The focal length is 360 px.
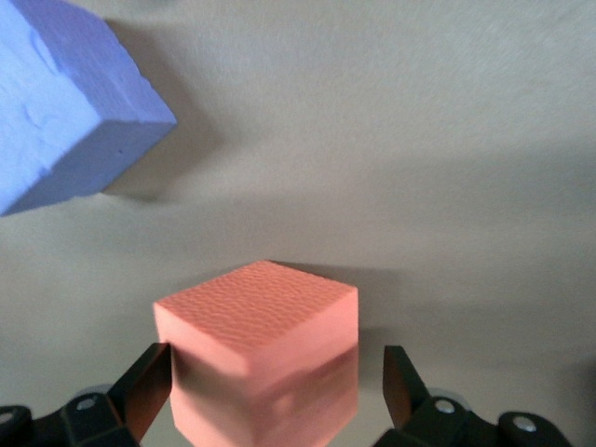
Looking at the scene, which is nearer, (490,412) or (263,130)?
(263,130)

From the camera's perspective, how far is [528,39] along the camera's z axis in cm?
14.4

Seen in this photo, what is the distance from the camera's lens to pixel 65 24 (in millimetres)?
131

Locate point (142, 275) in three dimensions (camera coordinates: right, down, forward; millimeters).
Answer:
(-86, 26, 195)

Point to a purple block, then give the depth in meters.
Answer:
[56,102], 0.117 meters

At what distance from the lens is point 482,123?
15.5 cm

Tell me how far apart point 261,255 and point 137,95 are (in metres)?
0.091

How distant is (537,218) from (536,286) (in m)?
0.033

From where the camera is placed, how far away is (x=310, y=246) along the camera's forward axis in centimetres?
17.9

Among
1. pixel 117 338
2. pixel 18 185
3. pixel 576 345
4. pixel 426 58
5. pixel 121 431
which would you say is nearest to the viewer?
pixel 121 431

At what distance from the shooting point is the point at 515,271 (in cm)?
16.9

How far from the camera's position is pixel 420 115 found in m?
0.157

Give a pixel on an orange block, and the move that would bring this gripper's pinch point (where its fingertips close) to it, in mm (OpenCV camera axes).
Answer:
(256,349), offset (-4, -22, -45)

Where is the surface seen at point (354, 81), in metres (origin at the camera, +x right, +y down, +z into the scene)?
(0.023, -0.064, 0.157)

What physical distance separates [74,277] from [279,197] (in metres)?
0.128

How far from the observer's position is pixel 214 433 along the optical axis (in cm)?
13.9

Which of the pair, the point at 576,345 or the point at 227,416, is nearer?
the point at 227,416

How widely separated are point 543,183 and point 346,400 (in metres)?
0.129

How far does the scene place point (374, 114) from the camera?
0.159 metres
